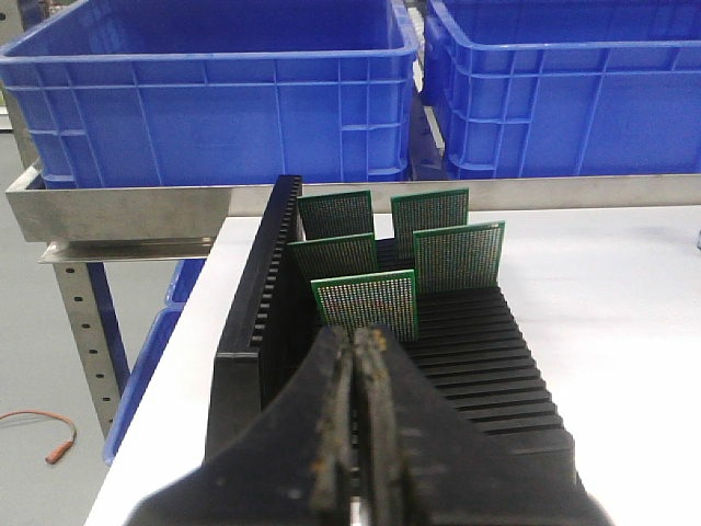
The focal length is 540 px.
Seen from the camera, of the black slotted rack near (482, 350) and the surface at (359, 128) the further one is the surface at (359, 128).
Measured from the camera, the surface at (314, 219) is 0.425 metres away.
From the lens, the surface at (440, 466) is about 0.063 metres away.
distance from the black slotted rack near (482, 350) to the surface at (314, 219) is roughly 0.164 metres
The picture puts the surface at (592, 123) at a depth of 0.559 metres.
